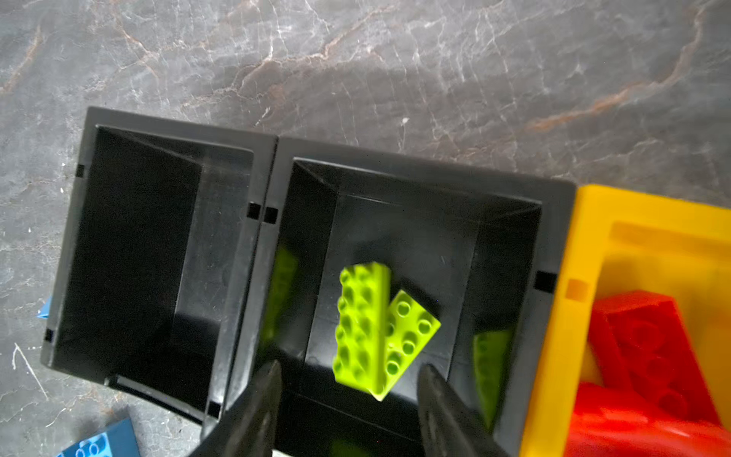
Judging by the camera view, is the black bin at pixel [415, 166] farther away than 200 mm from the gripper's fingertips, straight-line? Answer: no
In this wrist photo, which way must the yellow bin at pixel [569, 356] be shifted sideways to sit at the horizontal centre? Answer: left
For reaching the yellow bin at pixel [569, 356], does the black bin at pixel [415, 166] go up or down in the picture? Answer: down
